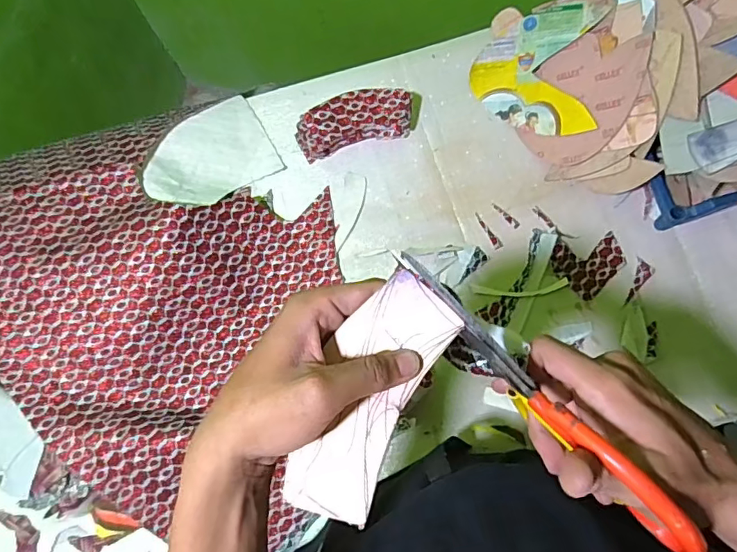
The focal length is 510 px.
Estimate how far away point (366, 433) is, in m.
0.28
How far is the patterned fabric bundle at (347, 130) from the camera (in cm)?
71.0
